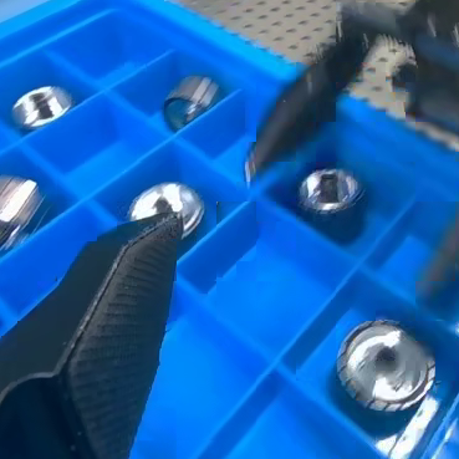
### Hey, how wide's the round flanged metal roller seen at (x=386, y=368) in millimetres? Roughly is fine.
Roughly 34 mm

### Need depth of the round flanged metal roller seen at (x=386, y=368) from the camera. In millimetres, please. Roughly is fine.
Roughly 179 mm

